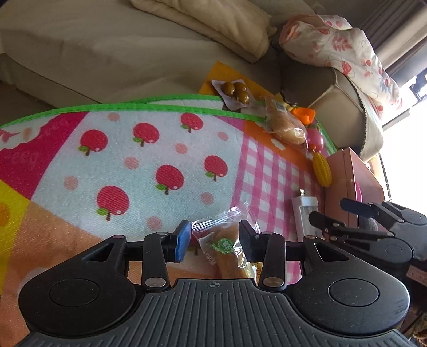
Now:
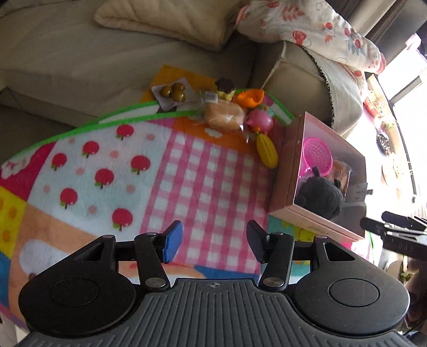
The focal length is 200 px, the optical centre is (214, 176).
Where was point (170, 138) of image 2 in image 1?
[243, 142]
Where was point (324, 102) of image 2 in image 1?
[356, 131]
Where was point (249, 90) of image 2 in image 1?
[299, 108]
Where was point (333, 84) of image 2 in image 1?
[369, 116]
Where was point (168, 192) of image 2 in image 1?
[248, 206]
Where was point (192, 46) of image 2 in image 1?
[229, 51]
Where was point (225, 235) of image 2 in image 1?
hidden
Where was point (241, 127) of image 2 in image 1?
[306, 143]
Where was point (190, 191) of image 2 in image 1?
[268, 206]
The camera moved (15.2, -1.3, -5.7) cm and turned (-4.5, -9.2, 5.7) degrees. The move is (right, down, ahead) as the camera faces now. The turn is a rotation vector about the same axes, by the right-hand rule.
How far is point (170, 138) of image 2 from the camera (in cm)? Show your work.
Match in image 1: (243, 142)
Lens distortion: small
Corrected for the turn = (243, 142) rotated by (4.5, 9.2, -5.7) degrees = (273, 119)
Parallax in x = 273 - 170 = 103 px
Pixels from centre = 273 - 214 = 59 px
Depth = (focal length * move right - pixels from centre * move ahead) / parallax = (200 * 15.2 - 59 * (-5.7)) / 103 = (3040 - (-336.3)) / 103 = 3376.3 / 103 = 32.8 cm
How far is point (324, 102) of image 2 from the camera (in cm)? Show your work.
Match in image 1: (356, 131)
Lens distortion: too large to triangulate
Depth ≈ 38.2 cm
